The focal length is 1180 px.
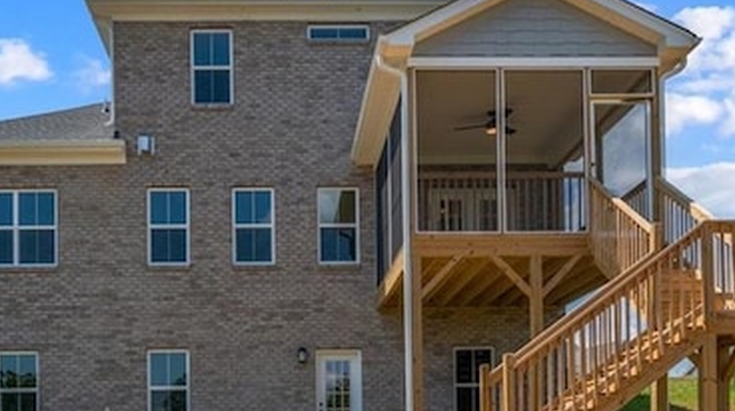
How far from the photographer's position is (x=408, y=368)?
1492cm

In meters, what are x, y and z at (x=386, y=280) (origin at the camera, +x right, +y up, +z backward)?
(0.28, -1.13, -17.72)

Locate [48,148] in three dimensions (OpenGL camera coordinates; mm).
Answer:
(-5321, 952, -19635)

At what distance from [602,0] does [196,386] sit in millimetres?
9339

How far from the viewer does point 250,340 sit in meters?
19.8

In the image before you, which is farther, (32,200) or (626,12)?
(32,200)

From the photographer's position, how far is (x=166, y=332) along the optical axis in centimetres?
1975

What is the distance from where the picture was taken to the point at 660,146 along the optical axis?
1495 cm

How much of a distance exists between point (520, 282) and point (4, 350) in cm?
940

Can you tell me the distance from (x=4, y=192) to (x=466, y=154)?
25.6ft

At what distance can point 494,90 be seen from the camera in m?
15.9

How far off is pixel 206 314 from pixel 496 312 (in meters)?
4.91

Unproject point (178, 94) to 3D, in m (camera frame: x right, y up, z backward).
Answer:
(-3.23, 1.89, -20.18)

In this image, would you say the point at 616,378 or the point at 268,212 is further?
the point at 268,212

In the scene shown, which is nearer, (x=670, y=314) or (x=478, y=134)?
(x=670, y=314)

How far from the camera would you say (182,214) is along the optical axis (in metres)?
20.0

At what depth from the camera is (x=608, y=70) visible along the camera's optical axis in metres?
15.4

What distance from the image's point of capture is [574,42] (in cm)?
1500

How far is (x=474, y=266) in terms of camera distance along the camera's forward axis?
15.9 m

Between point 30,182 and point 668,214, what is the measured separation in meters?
10.8

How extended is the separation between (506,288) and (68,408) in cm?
754
